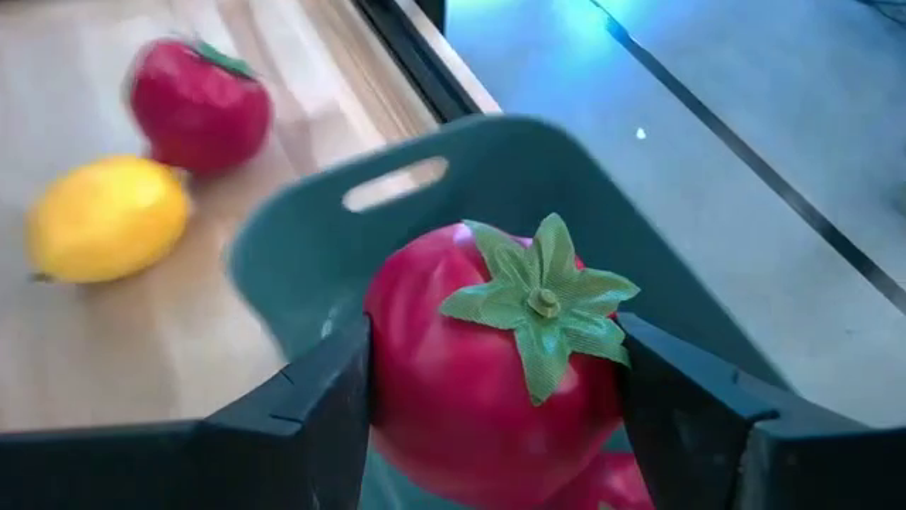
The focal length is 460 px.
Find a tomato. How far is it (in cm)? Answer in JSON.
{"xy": [496, 418], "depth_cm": 8.3}
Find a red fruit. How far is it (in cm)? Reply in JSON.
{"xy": [200, 104], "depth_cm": 21.5}
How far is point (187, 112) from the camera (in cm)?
21.6
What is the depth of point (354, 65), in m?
0.321
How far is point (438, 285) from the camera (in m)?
0.092
